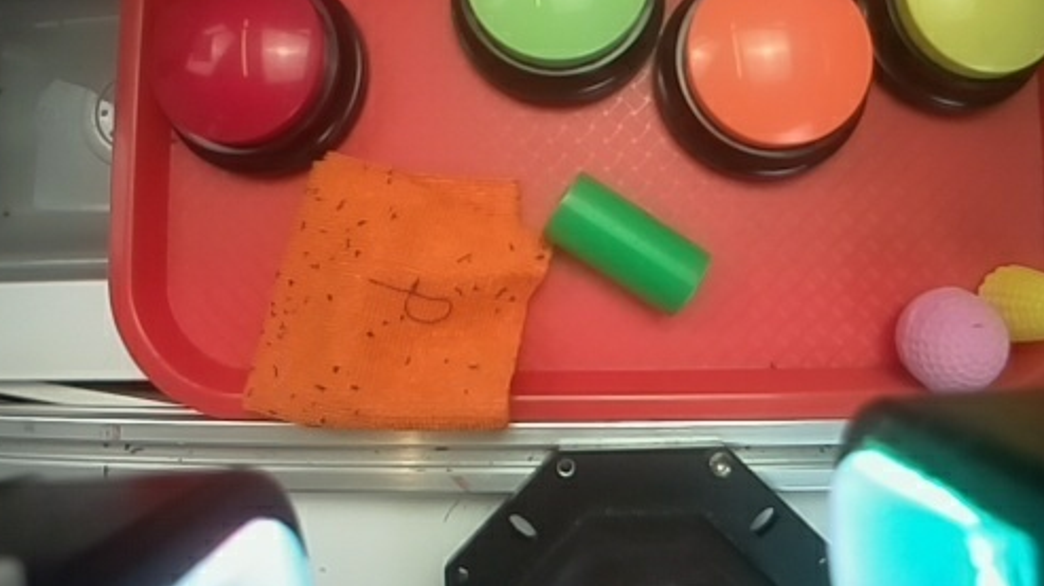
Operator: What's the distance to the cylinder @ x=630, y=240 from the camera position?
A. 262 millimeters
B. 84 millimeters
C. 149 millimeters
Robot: A
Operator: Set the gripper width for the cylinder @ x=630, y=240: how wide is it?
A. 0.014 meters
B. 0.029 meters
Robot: B
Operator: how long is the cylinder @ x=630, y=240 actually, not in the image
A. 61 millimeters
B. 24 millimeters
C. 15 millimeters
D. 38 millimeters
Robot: A
